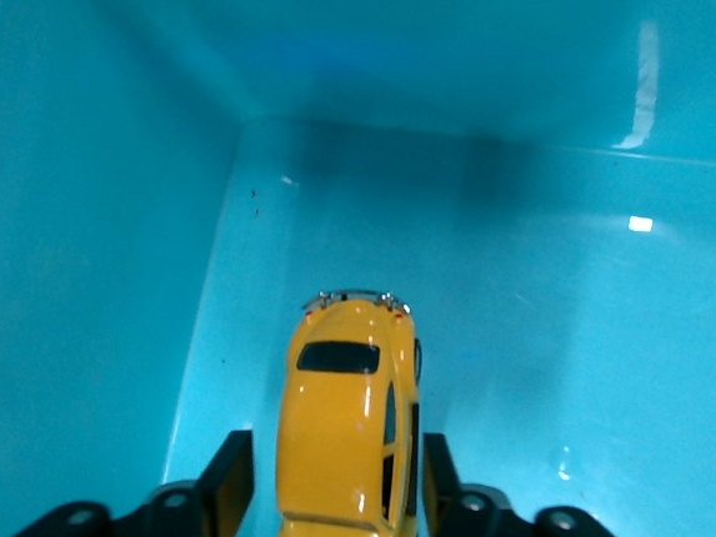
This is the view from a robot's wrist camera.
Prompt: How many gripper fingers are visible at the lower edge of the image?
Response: Two fingers

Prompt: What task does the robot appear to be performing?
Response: Grasping a toy car

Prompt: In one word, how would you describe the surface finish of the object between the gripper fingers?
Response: Glossy

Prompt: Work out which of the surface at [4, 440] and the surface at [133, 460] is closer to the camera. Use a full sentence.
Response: Of the surface at [4, 440] and the surface at [133, 460], the camera is closer to the surface at [4, 440].

